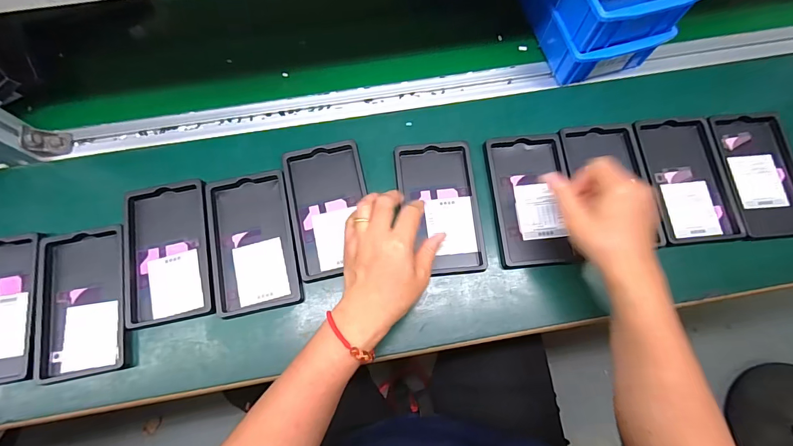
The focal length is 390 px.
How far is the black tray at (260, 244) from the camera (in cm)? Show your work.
Edges: (239, 177), (261, 310)
True size ≈ 15.6 cm
Size in pixels = √((261 - 239)² + (310 - 177)²) = 135 px
Distance = focal length × true size / size in pixels = 390 × 15.6 / 135 = 45.1 cm
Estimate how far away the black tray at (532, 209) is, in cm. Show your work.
Edges: (522, 136), (542, 265)
True size ≈ 15.7 cm
Size in pixels = √((542 - 522)² + (265 - 136)²) = 131 px
Distance = focal length × true size / size in pixels = 390 × 15.7 / 131 = 46.7 cm
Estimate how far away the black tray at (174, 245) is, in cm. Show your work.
Edges: (159, 186), (169, 322)
True size ≈ 15.7 cm
Size in pixels = √((169 - 159)² + (322 - 186)²) = 136 px
Distance = focal length × true size / size in pixels = 390 × 15.7 / 136 = 45.0 cm
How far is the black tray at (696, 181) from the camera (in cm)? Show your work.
Edges: (670, 118), (708, 241)
True size ≈ 15.7 cm
Size in pixels = √((708 - 670)² + (241 - 118)²) = 129 px
Distance = focal length × true size / size in pixels = 390 × 15.7 / 129 = 47.5 cm
